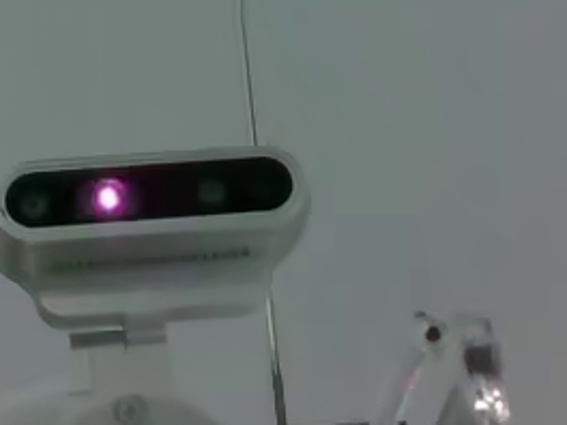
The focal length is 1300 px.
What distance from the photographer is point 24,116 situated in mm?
778

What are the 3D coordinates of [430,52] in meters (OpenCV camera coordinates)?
(0.088, -0.096, 0.790)

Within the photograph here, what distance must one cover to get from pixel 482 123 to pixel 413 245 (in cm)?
8.5

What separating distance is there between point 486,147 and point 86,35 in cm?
25.0

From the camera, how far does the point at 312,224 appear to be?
31.51 inches

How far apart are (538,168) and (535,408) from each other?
0.147m

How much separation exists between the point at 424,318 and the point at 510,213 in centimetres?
8.2

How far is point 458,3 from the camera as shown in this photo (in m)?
0.786

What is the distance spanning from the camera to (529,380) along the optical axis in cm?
82.4

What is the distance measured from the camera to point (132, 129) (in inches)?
30.85

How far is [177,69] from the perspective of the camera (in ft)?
2.559

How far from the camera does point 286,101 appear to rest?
2.585ft

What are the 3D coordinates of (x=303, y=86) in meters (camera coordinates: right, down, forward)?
(0.013, -0.076, 0.787)

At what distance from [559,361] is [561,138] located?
0.136m

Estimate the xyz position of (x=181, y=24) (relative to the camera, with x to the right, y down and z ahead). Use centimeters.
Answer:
(-6.1, -11.3, 77.6)

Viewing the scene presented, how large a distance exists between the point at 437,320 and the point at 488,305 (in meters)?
0.033

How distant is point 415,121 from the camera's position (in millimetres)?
795

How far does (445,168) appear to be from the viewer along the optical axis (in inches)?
31.54
